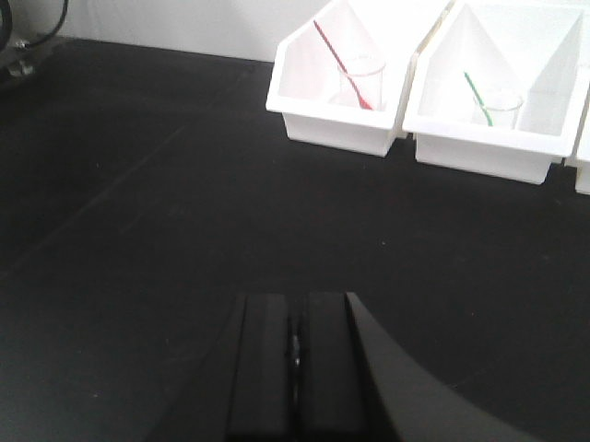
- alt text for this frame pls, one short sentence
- White bins holding clear cups with colored sticks at the back of a black tabletop.
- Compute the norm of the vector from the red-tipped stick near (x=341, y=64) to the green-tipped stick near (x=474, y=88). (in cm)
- As the crow flies, the red-tipped stick near (x=341, y=64) to the green-tipped stick near (x=474, y=88) is 16.0 cm.
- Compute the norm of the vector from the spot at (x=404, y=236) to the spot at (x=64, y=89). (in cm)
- From the spot at (x=404, y=236) to the spot at (x=64, y=89) it is 61.7 cm.
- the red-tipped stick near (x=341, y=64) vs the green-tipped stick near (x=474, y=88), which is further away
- Of the red-tipped stick near (x=341, y=64) and the green-tipped stick near (x=474, y=88), the more remote from the camera is the red-tipped stick.
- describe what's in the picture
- Dark gripper fingers point out over a mostly empty black surface, with white open bins along the far edge, two of them holding a clear cup with a thin stick in it, one red and one green.
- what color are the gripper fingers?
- black
